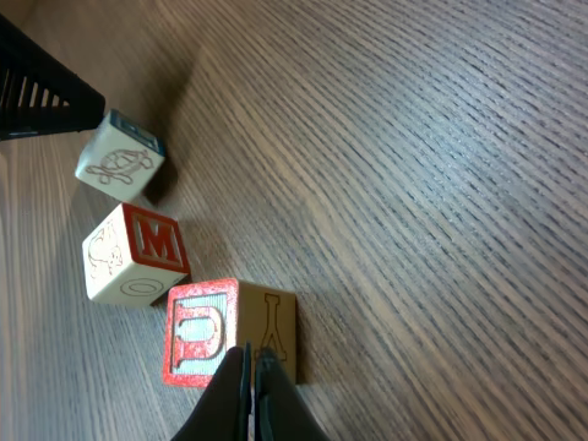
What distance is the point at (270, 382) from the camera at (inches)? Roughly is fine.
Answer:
3 inches
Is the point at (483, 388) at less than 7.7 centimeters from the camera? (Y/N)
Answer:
N
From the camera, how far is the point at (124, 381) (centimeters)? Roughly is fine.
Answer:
17 centimeters
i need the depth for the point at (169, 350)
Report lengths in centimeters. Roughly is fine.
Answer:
12 centimeters
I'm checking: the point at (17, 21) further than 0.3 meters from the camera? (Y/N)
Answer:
Y
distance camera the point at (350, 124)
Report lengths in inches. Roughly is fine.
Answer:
6 inches
